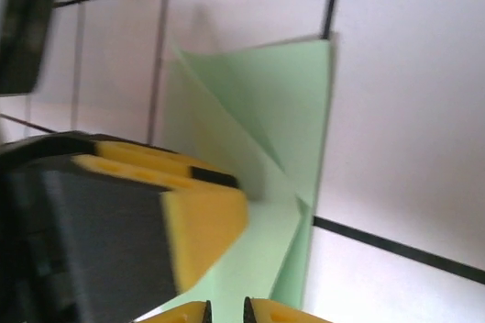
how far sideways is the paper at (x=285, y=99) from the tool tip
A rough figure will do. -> Just about 23 millimetres right.
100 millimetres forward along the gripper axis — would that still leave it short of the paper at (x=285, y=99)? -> nope
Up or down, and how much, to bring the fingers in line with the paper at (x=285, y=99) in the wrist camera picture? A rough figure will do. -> Target offset 39 millimetres up.
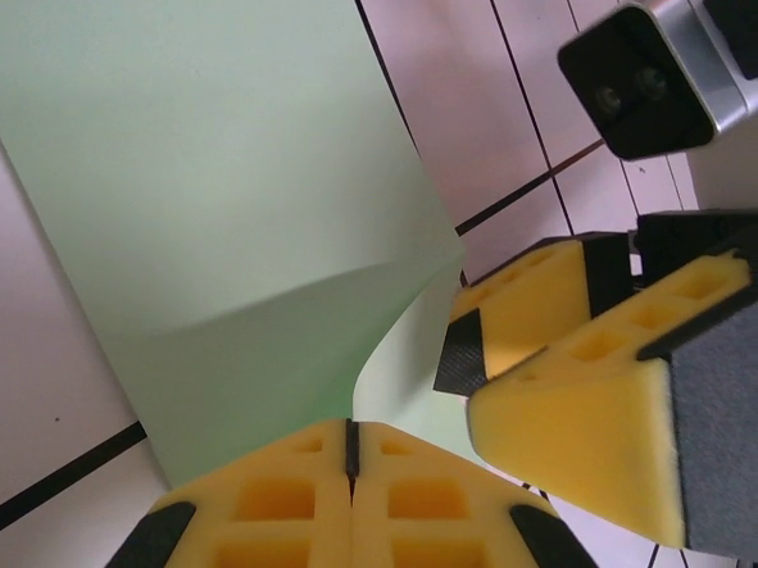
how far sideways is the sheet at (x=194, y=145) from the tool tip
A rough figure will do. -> Just about 39 millimetres left.
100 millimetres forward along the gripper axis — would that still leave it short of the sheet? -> nope
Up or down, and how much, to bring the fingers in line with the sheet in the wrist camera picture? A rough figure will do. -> Target offset 43 millimetres up.
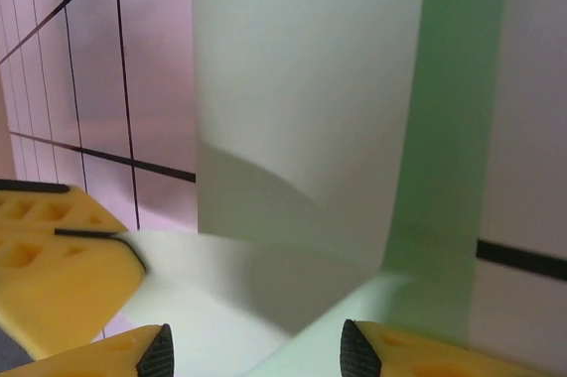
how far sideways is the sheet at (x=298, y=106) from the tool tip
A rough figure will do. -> Just about 11 millimetres right.
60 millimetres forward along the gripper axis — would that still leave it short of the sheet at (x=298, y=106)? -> nope
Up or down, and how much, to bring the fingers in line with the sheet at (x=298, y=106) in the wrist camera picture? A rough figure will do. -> Target offset 47 millimetres up.
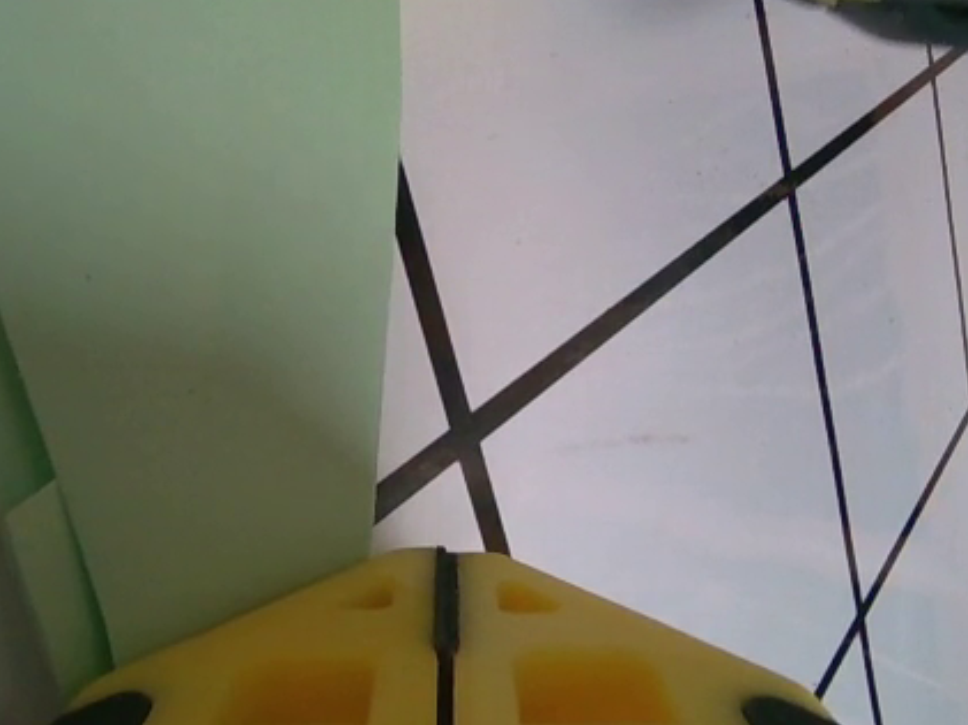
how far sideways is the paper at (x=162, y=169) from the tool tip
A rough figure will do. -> Just about 25 millimetres left.
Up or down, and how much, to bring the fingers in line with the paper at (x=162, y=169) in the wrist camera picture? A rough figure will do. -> Target offset 44 millimetres up.
